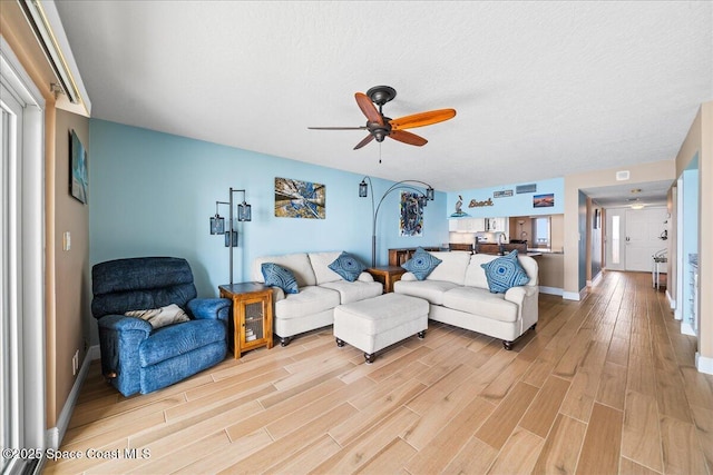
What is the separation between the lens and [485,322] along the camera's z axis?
114 inches

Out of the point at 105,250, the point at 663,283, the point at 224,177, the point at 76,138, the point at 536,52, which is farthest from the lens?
the point at 663,283

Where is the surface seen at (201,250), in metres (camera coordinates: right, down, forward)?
(-1.85, 0.16, 3.14)

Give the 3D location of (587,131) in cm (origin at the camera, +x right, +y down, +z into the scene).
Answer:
(248, -114, 283)

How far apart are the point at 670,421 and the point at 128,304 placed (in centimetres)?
410

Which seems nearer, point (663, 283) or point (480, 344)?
point (480, 344)

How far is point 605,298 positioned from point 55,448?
7.22m

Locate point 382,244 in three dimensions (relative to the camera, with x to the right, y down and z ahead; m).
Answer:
(0.53, 0.14, 5.33)

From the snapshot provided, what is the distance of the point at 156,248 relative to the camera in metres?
2.85

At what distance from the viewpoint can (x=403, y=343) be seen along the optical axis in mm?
2928

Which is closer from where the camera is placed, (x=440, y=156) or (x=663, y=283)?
(x=440, y=156)

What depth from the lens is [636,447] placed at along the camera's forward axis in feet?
4.91

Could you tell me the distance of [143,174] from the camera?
9.11 feet

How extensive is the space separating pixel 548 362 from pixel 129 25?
399 cm

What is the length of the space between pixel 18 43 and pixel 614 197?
8.66 m

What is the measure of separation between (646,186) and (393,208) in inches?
167

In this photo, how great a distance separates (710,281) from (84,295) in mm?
5482

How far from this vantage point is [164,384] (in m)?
2.01

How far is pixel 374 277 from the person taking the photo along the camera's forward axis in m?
4.39

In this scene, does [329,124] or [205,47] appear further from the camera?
[329,124]

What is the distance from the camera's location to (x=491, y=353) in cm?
269

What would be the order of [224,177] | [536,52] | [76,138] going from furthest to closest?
[224,177] > [76,138] > [536,52]

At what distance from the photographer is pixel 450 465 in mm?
1393
